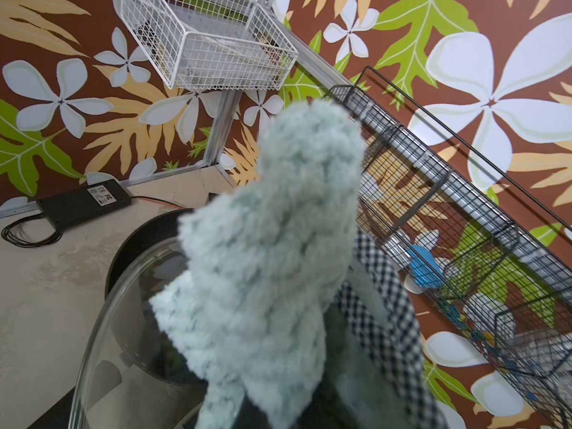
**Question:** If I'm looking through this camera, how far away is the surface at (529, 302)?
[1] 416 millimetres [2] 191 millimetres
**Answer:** 1

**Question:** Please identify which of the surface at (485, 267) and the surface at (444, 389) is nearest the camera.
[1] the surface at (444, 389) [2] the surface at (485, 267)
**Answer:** 2

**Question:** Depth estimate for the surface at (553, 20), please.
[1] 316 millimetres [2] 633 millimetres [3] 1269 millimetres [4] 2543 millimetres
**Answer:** 1

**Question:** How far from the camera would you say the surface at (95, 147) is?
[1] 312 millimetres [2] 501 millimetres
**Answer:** 2

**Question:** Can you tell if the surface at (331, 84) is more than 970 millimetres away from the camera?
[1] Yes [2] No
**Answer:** 2

